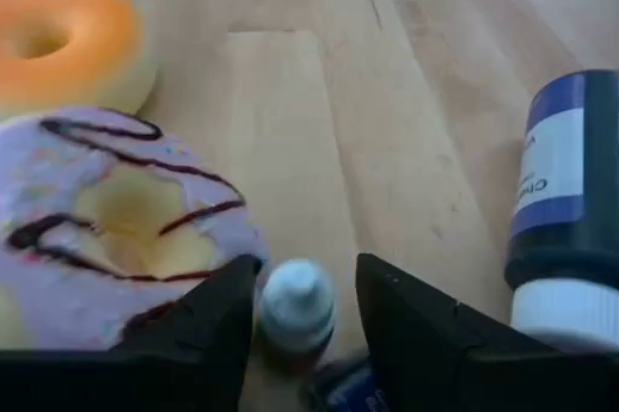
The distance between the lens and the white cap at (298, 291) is 9.1 cm.
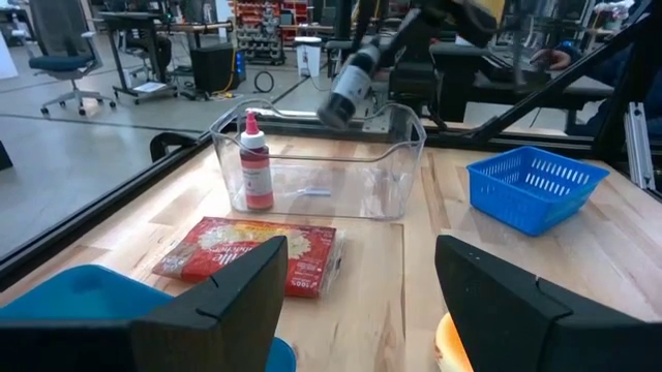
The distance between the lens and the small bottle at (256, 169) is 38.9 cm.
